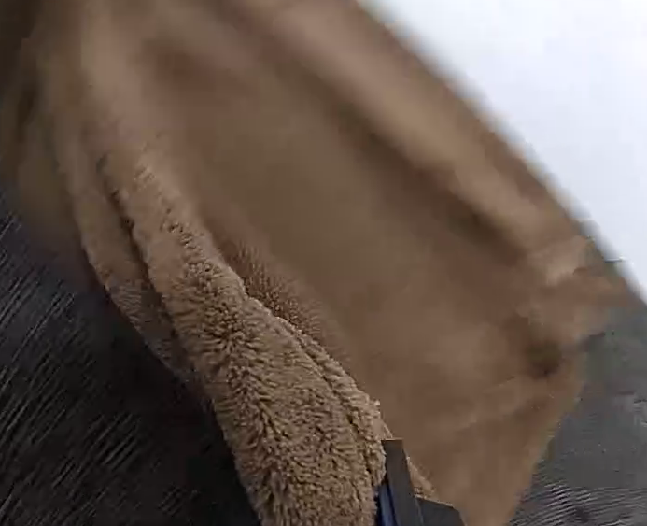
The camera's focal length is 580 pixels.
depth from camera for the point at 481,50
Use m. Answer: Approx. 0.731 m.
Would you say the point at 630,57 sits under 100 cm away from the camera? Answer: Yes.
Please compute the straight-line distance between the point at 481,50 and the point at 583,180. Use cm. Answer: Approx. 22.3 cm.
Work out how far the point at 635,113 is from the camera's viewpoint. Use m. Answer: Approx. 0.632 m.
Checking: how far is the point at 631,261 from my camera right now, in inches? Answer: Approx. 26.7 in.
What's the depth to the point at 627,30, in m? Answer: Approx. 0.608 m.
